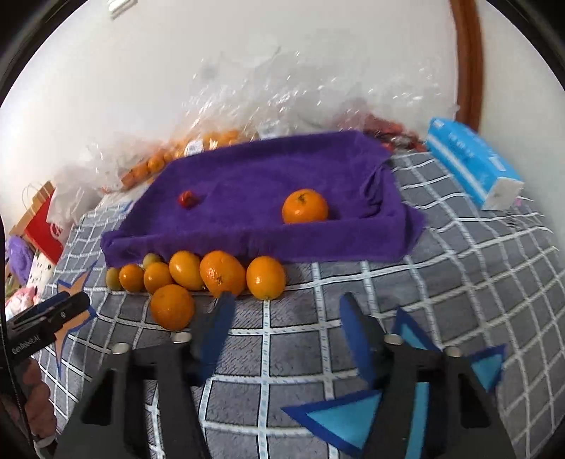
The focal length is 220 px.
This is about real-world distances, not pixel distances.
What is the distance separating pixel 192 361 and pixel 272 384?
3.28 inches

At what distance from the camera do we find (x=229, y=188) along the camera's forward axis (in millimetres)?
293

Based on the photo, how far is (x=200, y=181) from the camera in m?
0.323

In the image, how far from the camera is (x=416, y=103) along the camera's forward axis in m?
0.306

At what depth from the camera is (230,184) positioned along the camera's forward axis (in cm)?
29.9

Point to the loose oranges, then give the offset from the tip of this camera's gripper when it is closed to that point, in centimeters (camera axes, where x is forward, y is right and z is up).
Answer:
[222,272], offset (3.0, -5.0, 1.3)

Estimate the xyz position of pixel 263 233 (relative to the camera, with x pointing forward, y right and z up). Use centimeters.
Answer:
(17.8, -1.9, 0.6)

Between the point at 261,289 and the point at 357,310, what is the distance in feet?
0.282

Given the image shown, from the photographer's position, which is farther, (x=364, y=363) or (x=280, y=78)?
(x=280, y=78)

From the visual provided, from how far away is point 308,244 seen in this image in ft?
0.587

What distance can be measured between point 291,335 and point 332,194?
0.164 m

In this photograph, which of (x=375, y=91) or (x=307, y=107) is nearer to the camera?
(x=307, y=107)

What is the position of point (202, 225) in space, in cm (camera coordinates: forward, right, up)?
(24.7, -10.1, 1.8)

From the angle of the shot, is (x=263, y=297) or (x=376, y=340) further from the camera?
(x=263, y=297)

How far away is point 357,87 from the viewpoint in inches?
13.03

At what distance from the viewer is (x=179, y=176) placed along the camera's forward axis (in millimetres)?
326

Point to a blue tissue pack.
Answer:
[473,165]

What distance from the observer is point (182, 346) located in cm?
6.6

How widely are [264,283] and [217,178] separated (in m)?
0.225
